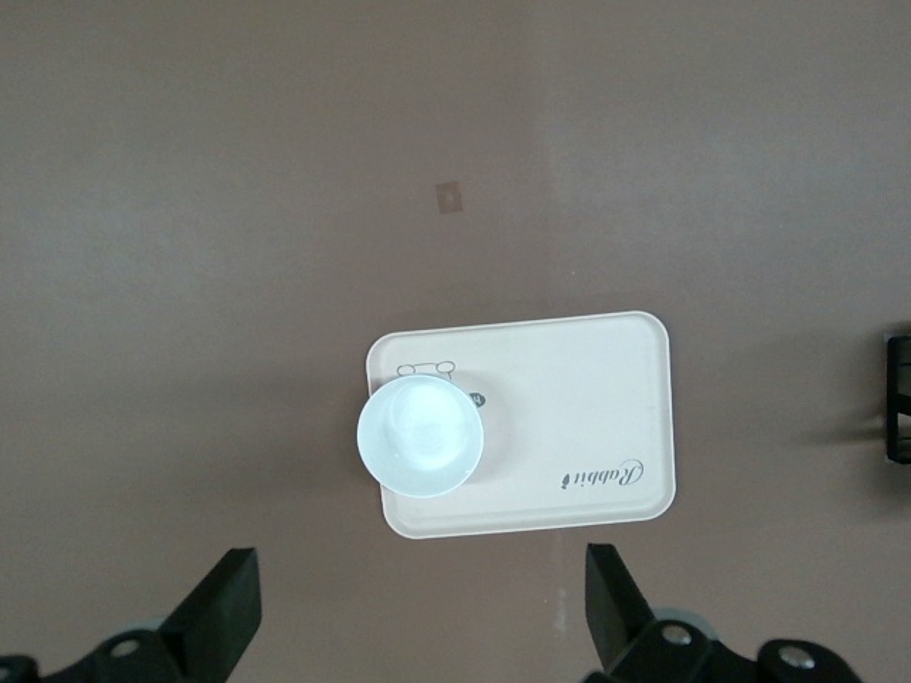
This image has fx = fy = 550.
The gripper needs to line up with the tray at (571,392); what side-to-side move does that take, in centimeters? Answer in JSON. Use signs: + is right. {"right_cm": 12.4}
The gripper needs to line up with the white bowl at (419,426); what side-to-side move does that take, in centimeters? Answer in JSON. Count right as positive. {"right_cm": -3.2}
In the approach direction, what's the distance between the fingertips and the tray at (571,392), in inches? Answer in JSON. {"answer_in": 15.9}
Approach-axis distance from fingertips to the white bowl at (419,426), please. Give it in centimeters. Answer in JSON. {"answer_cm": 39.4}
